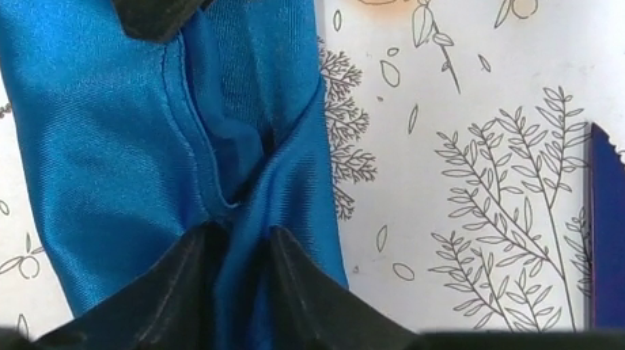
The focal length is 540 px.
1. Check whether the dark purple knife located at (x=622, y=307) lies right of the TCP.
Yes.
